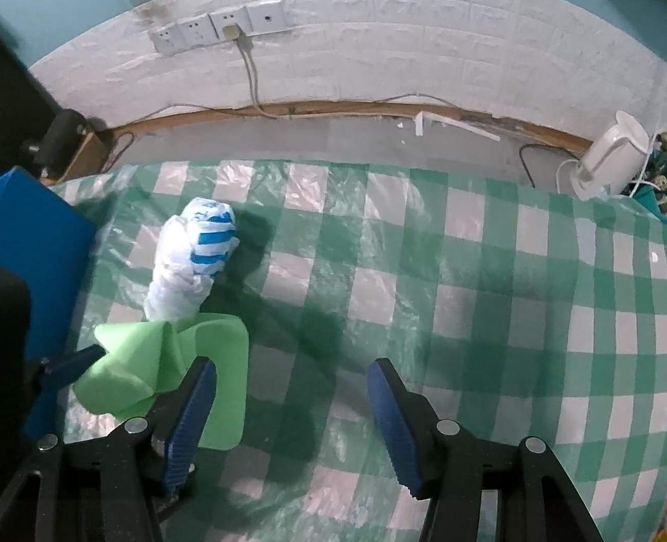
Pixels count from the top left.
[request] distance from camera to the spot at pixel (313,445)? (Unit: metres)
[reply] approx. 0.182 m
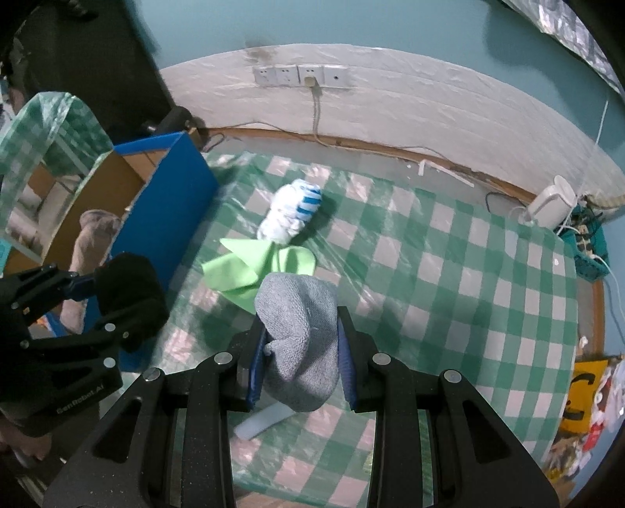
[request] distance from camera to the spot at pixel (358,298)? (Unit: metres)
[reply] approx. 0.261 m
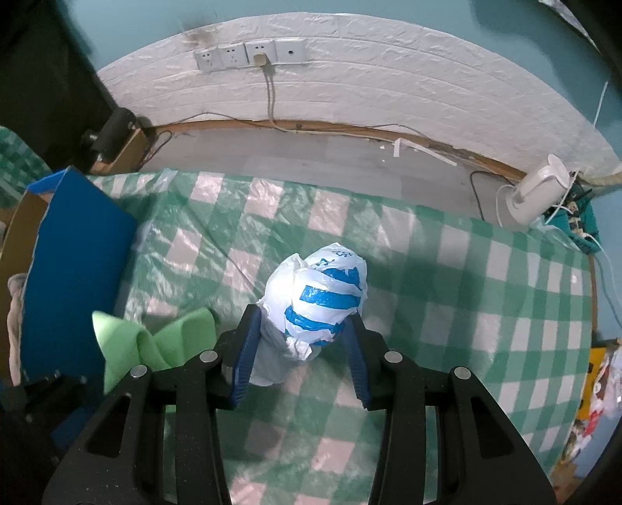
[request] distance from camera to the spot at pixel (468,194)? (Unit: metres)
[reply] approx. 0.613 m
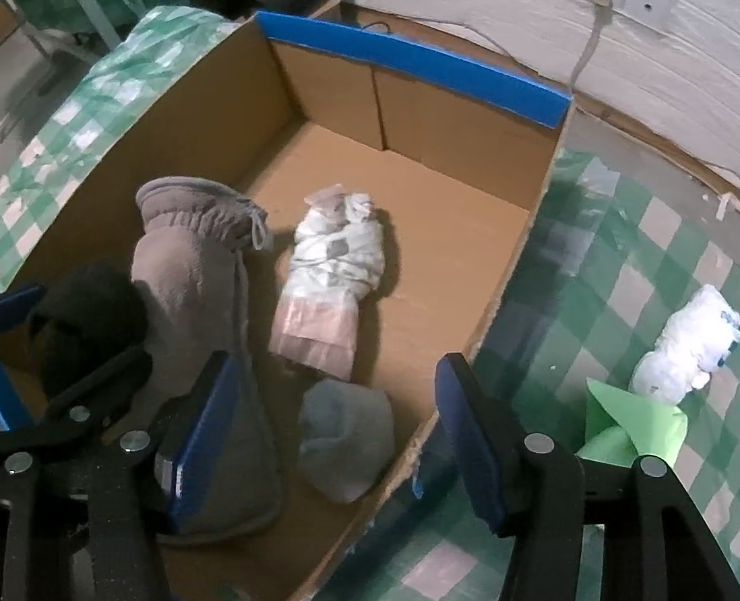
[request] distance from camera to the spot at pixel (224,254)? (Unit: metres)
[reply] approx. 0.231 m
